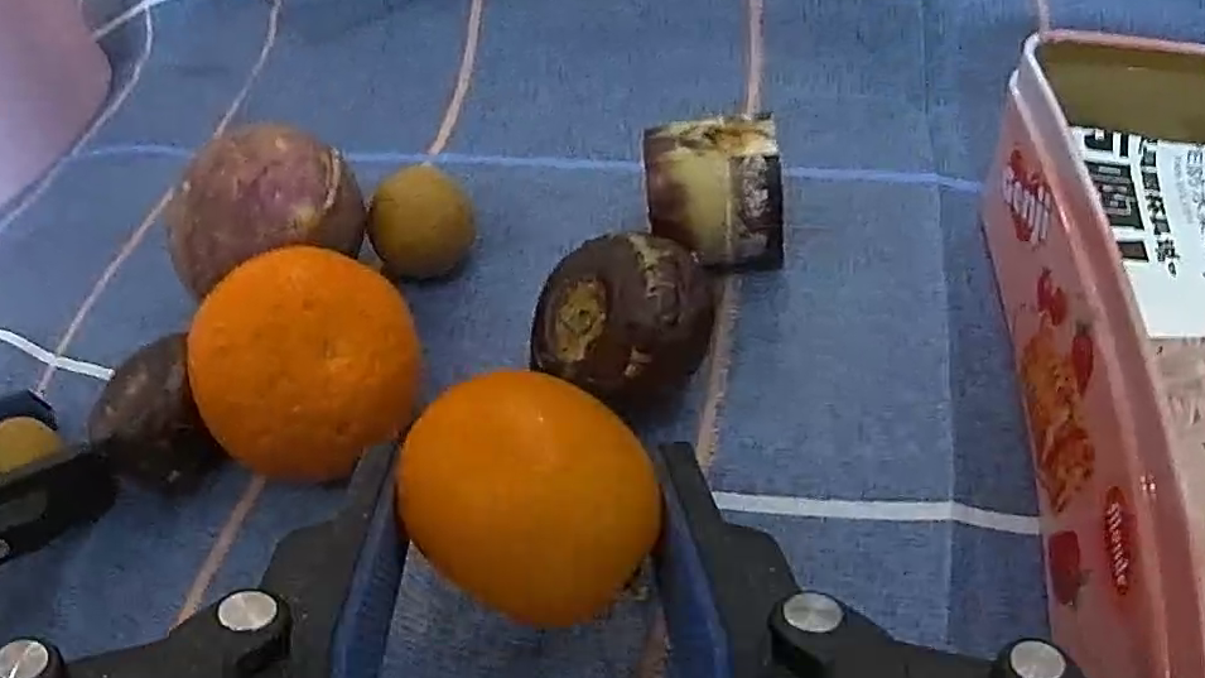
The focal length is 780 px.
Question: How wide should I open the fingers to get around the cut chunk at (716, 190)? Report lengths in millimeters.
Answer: 28 mm.

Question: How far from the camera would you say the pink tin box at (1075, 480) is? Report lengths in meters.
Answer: 0.102 m.

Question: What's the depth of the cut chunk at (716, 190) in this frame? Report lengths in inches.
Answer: 6.1 in.

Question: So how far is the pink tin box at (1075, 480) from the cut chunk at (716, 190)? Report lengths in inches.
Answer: 3.6 in.

